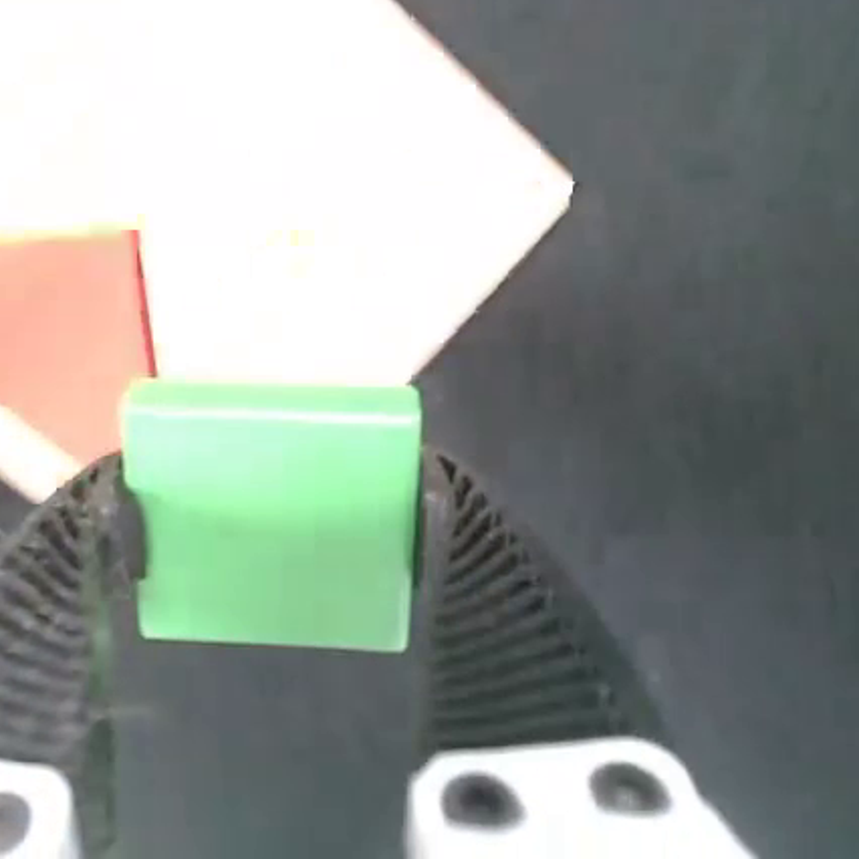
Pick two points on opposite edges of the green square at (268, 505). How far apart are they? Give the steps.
True size ~ 3.6 cm
Edges: (264, 642), (272, 386)
Apparent size = sqrt((272 - 264)**2 + (642 - 386)**2) = 256 px
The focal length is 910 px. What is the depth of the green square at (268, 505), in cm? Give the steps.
Depth = focal length * true size / apparent size = 910 * 3.6 / 256 = 12.8 cm
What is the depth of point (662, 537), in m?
0.210
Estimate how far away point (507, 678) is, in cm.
8.8
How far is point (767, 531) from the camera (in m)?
0.209
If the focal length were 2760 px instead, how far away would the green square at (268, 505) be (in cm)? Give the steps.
Depth = focal length * true size / apparent size = 2760 * 3.6 / 256 = 38.8 cm
